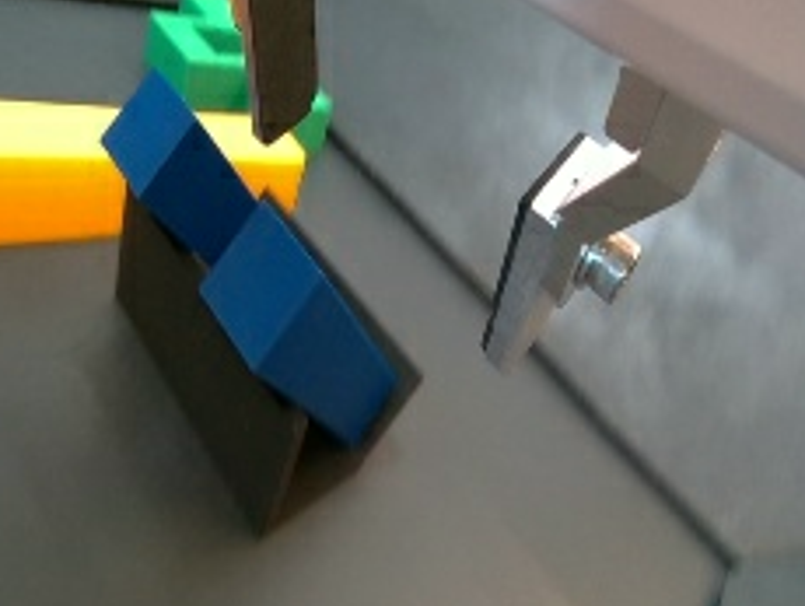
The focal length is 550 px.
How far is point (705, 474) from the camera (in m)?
0.325
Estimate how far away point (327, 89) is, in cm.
48.6
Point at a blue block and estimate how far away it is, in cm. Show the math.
Location: (288, 320)
Endpoints: (249, 366), (340, 301)
Span in pixels = sqrt((340 - 249)^2 + (366 - 301)^2) = 112 px
Real span: about 3.3 cm
Distance from the camera = focal length * real span / span in pixels = 550 * 3.3 / 112 = 16.2 cm
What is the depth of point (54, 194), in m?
0.257
